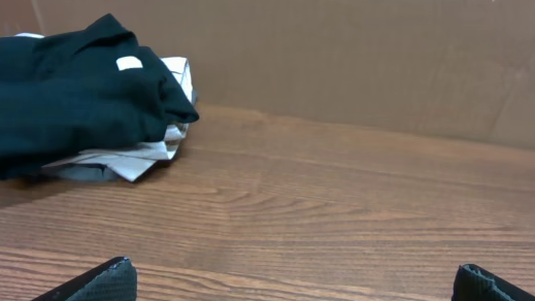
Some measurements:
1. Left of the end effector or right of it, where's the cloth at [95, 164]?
left
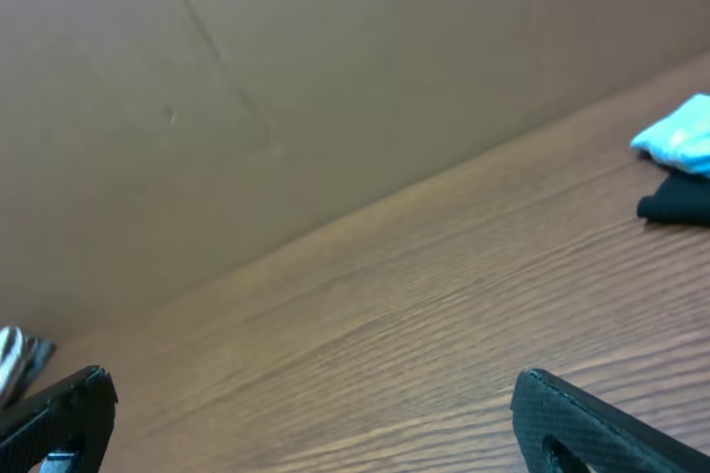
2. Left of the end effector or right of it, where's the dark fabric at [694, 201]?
right
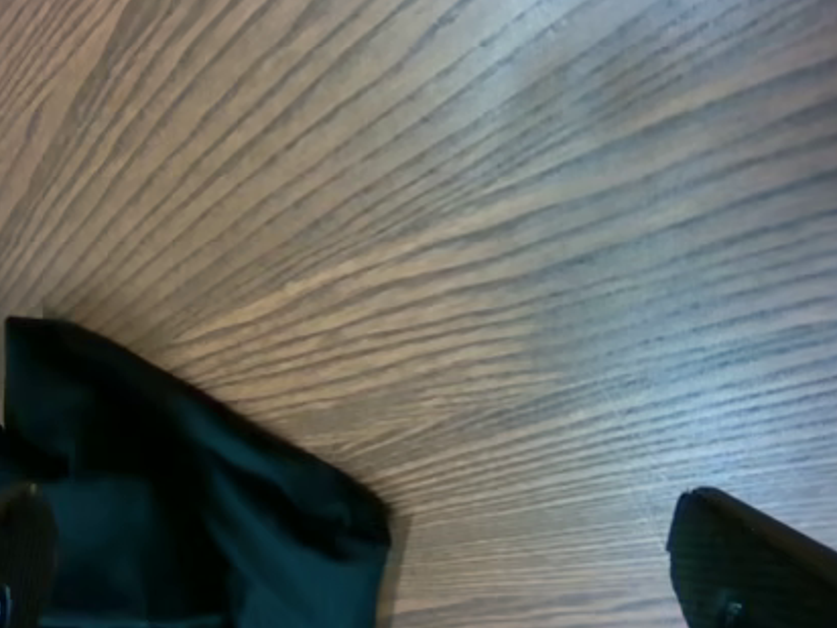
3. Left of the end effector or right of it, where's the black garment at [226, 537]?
left
